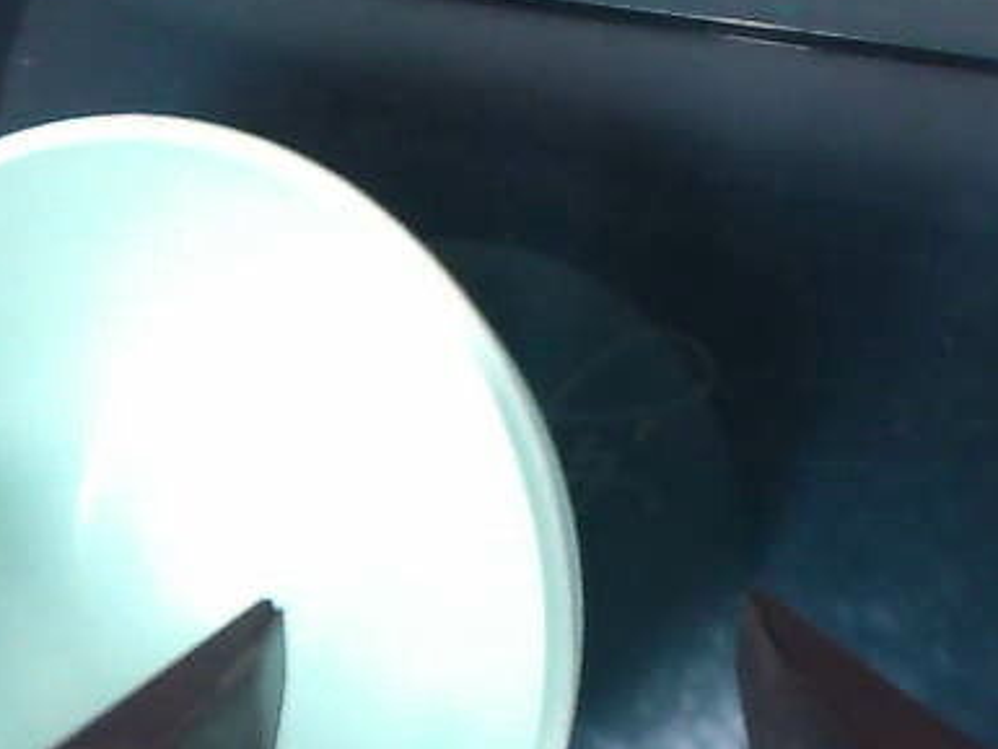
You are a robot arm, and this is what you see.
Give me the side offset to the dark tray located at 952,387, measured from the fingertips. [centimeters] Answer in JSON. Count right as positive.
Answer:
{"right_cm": 6.1}
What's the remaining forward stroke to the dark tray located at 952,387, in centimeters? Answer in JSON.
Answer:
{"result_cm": 4.5}
